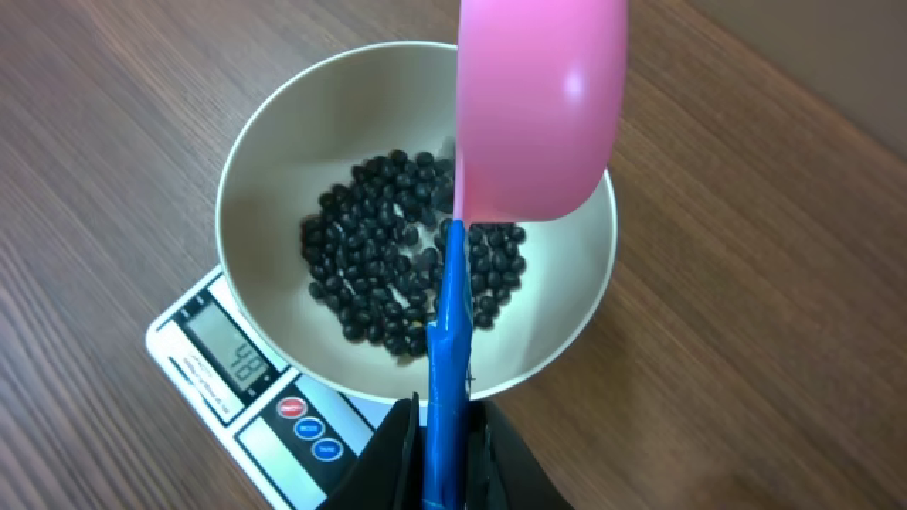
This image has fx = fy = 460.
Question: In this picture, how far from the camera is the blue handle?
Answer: about 3.2 inches

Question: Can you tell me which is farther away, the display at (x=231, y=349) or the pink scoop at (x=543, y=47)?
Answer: the display

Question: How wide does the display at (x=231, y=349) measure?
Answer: about 0.7 inches

